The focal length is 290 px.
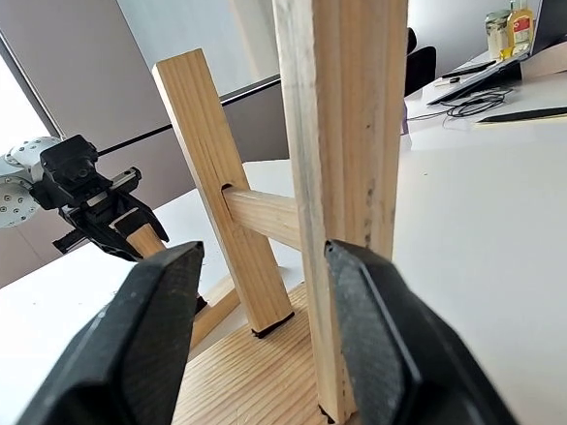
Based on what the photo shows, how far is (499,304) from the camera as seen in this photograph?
207 millimetres

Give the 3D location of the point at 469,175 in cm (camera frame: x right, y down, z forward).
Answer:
(24.2, -4.7, 39.7)

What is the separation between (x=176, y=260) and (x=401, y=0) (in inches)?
3.76

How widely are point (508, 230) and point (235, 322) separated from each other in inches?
10.39

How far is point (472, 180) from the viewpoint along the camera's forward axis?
0.381 m

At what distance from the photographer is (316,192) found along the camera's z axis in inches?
3.85

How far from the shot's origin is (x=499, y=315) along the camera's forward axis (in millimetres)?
200

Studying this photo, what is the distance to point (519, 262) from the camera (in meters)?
0.235

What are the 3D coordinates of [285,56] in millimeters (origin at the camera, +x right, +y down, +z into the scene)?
(0, -44, 87)

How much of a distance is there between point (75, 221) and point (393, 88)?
298 millimetres

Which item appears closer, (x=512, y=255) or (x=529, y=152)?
(x=512, y=255)

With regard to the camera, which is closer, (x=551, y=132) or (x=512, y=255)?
(x=512, y=255)

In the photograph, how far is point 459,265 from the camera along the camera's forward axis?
25.5cm

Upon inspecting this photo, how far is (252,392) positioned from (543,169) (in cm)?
39.3

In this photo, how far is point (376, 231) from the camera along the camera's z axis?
11.2 cm

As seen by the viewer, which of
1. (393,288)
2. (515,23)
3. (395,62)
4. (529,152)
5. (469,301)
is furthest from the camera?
(515,23)

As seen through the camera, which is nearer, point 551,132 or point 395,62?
point 395,62

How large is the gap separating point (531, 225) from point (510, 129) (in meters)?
0.298

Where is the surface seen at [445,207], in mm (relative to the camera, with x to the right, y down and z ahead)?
(185, -5, 345)

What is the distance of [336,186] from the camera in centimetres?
9.7

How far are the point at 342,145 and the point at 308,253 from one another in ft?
0.145

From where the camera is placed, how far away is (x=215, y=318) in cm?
27.8

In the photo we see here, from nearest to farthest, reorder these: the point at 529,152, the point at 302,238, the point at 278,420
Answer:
the point at 302,238, the point at 278,420, the point at 529,152
